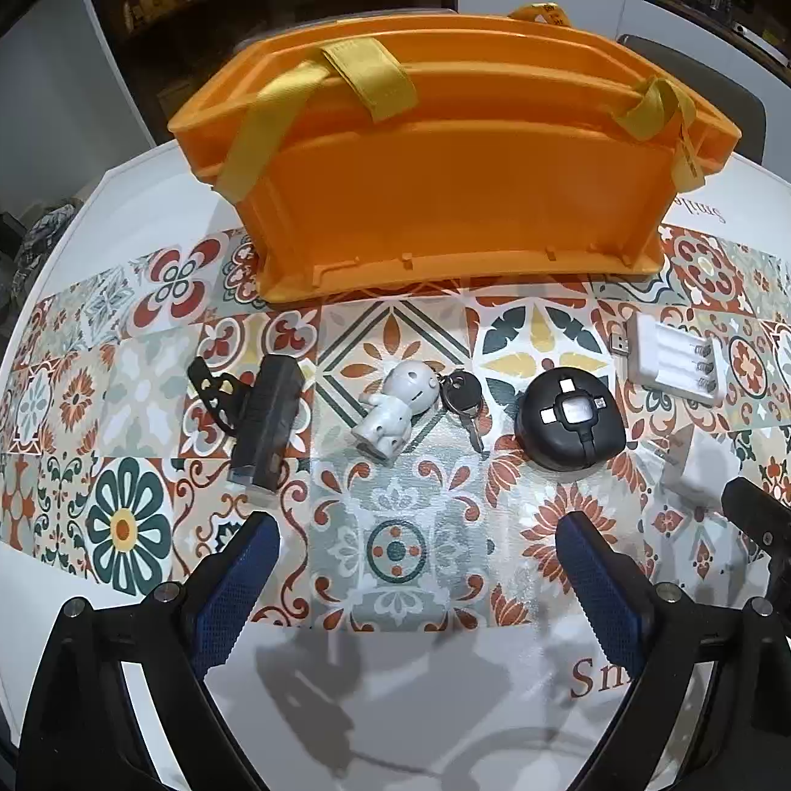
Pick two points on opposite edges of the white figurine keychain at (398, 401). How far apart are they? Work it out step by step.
True size ≈ 4.8 cm
Opposite edges: (367, 443), (426, 364)
Size in pixels = sqrt((426 - 367)^2 + (443 - 364)^2) = 99 px
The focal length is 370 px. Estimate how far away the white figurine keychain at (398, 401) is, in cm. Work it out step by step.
Distance from the camera = focal length * true size / size in pixels = 370 * 4.8 / 99 = 17.9 cm
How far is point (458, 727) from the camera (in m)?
0.14
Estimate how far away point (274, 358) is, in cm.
18.7
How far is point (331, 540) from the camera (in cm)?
18.2
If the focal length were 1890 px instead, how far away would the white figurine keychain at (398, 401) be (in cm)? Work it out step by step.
Distance from the camera = focal length * true size / size in pixels = 1890 * 4.8 / 99 = 91.6 cm
